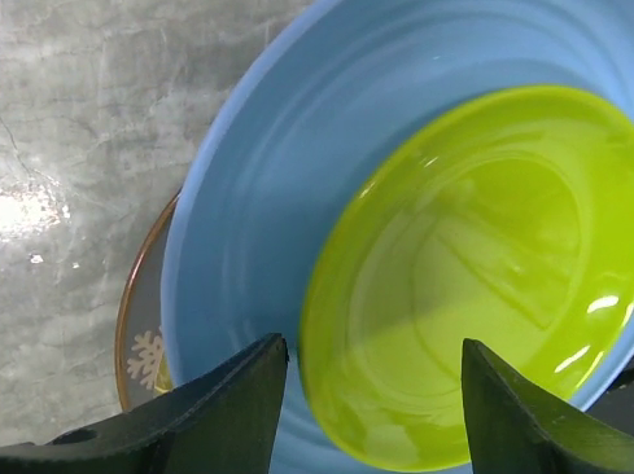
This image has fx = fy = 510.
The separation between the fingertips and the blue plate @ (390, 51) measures 82 mm.
